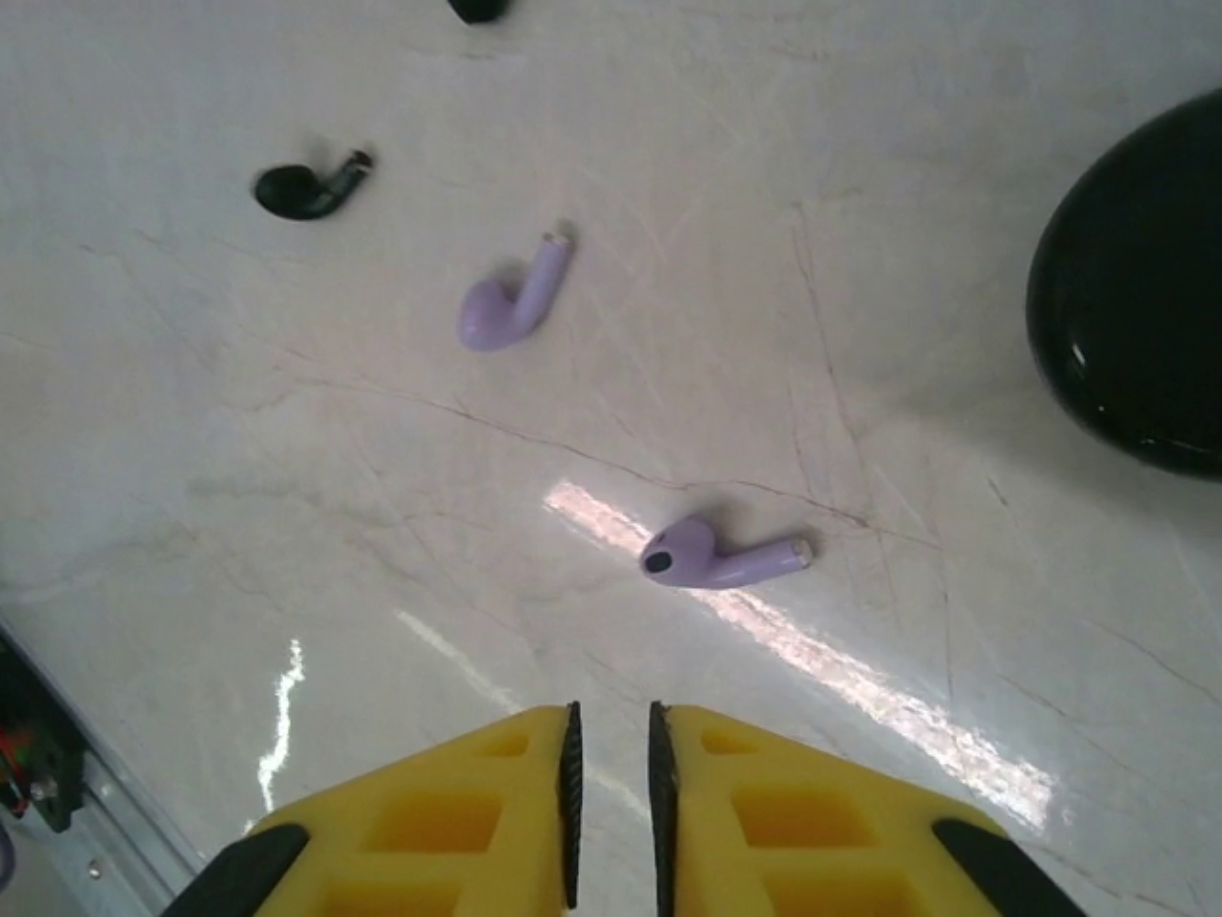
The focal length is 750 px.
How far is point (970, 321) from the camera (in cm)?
12.1
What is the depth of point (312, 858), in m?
0.058
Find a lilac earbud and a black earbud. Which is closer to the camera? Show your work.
Lilac earbud: pixel (722, 554), depth: about 15.4 cm
Black earbud: pixel (306, 186), depth: about 19.2 cm
Compare the depths: 15.4 < 19.2
Closer to the camera: lilac earbud
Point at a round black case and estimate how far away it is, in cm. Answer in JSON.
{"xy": [1144, 308], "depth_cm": 9.4}
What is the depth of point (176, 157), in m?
0.230
